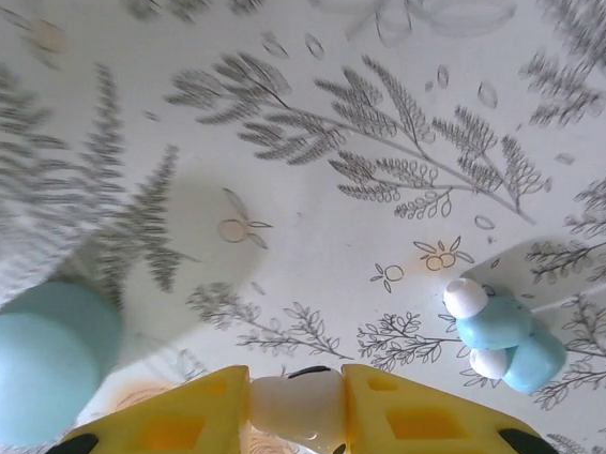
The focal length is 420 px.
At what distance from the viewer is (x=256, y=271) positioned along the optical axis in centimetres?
13.5

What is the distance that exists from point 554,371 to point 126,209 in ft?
0.460

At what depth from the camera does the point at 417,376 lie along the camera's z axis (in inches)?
5.86

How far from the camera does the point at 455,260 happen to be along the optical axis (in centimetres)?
13.1

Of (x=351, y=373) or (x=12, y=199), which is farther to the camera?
(x=12, y=199)

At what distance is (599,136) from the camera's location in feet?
0.379

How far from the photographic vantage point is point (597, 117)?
114 mm

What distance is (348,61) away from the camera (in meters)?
0.110

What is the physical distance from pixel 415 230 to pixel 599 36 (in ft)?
0.220

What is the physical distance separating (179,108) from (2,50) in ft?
0.167

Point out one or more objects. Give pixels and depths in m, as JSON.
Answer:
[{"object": "pale blue earbuds", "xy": [503, 329], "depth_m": 0.124}, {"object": "table", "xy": [300, 131], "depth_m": 0.118}, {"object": "white earbud", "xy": [290, 400], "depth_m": 0.086}]

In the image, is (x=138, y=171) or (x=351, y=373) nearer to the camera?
(x=351, y=373)

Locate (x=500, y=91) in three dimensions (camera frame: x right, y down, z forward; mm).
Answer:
(53, -36, 112)

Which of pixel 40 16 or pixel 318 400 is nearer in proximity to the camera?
pixel 318 400

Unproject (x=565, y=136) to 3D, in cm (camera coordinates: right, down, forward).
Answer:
(7.2, -2.5, 11.6)

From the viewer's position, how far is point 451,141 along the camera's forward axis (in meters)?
0.117

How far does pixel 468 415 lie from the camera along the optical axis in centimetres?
6.8

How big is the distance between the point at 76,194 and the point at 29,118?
25mm
